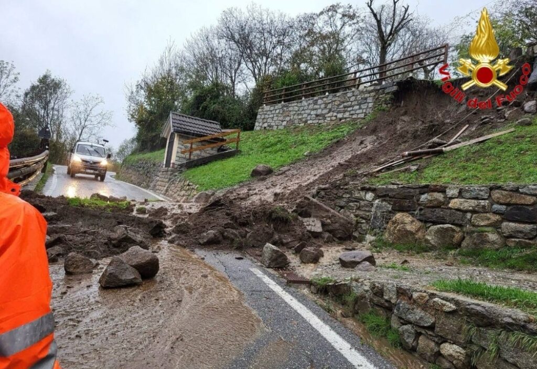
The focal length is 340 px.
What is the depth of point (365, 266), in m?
5.859
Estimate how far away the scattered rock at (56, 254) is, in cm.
576.6
